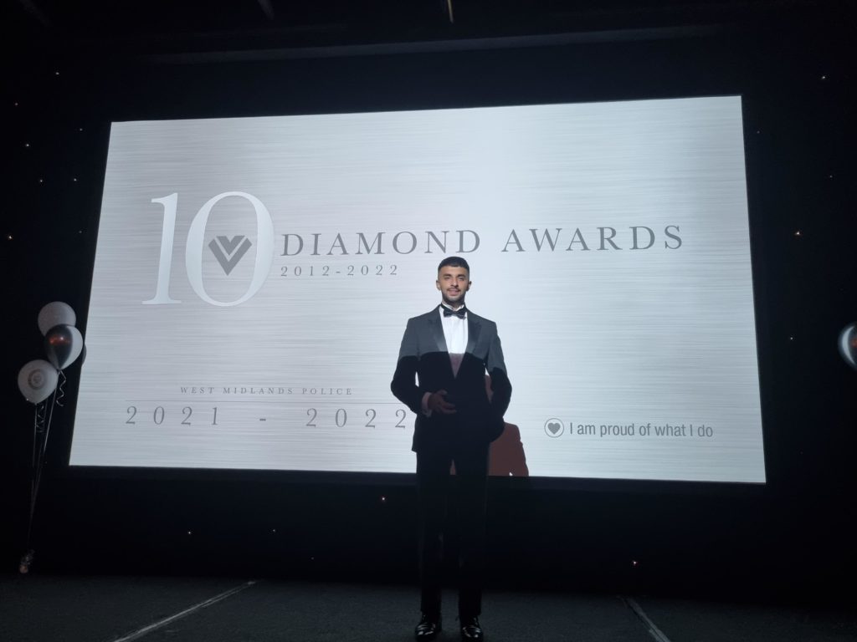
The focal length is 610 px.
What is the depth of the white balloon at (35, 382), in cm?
291.0
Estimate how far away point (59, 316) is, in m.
2.988
